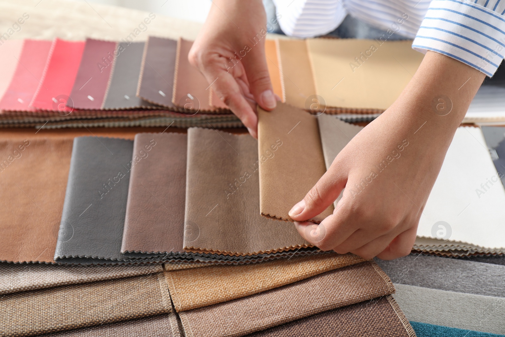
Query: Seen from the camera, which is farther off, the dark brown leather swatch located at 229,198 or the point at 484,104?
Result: the point at 484,104
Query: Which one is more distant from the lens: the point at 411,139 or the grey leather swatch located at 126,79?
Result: the grey leather swatch located at 126,79
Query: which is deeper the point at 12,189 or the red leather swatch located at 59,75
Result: the red leather swatch located at 59,75
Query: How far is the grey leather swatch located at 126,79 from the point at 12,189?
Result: 14.4 cm
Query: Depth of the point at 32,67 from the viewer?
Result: 44.7 cm
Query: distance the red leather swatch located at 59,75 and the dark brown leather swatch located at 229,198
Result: 21.8 cm
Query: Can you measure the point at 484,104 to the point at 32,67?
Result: 43.3 cm
